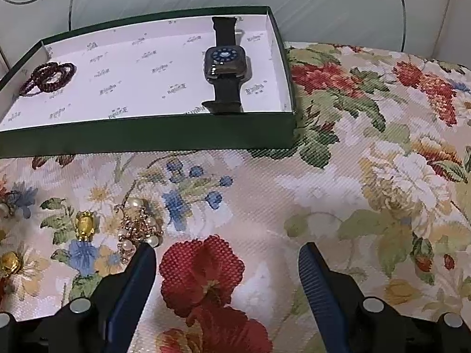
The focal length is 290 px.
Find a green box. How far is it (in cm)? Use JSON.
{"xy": [266, 124], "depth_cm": 18.5}
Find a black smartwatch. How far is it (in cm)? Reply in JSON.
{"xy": [224, 59], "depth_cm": 24.8}
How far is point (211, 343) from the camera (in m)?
0.128
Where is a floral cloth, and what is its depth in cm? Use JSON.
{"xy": [420, 194], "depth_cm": 17.3}
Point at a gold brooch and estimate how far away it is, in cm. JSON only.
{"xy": [138, 226], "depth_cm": 17.2}
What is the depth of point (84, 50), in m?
0.337
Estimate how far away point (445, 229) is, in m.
0.154
